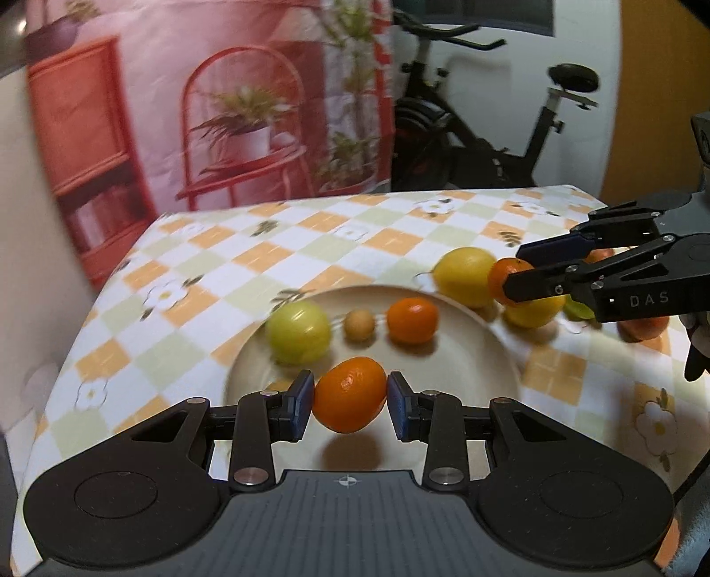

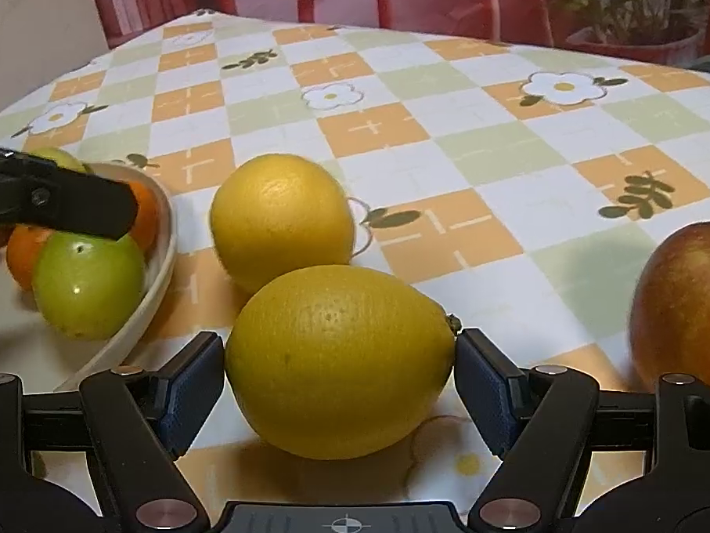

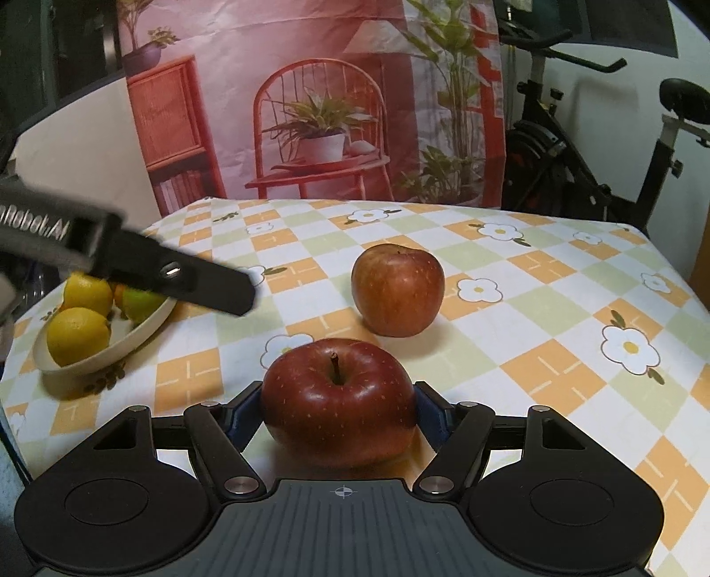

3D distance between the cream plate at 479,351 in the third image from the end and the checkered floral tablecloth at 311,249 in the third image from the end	24 cm
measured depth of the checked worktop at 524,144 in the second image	31 cm
